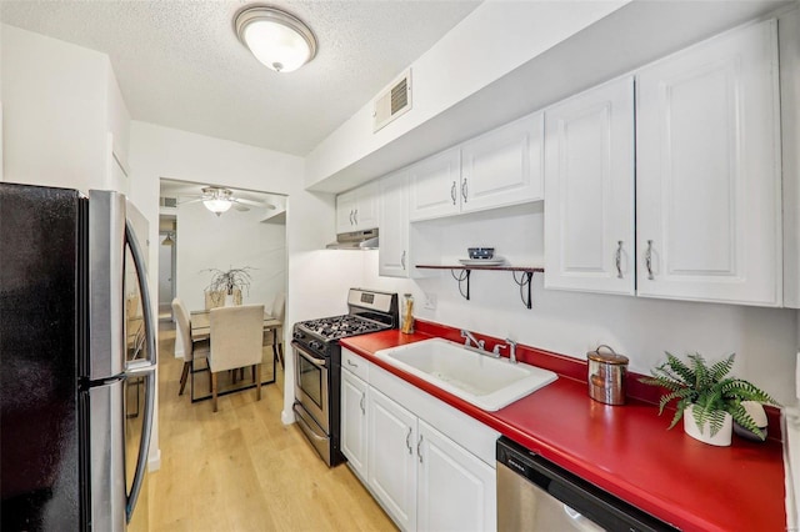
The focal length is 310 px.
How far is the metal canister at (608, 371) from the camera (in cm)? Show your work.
Edges: (607, 345), (608, 405)
True size ≈ 24.3 cm
Size in the image = √((608 - 607)² + (405 - 345)²) = 60 px
Distance = focal length · true size / size in the image = 310 · 24.3 / 60 = 125.5 cm
